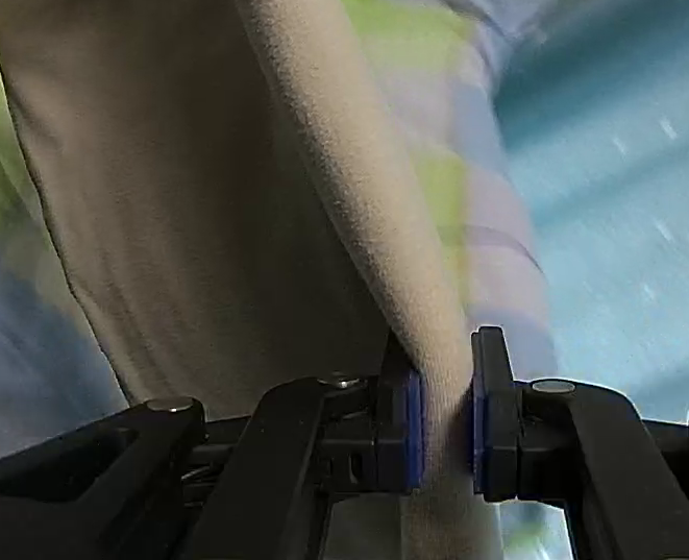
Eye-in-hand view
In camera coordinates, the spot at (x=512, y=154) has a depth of 862 mm.
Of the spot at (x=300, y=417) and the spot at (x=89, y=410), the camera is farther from the spot at (x=89, y=410).
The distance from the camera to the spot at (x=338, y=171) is 105 mm.
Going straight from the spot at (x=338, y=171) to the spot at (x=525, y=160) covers 778 mm.
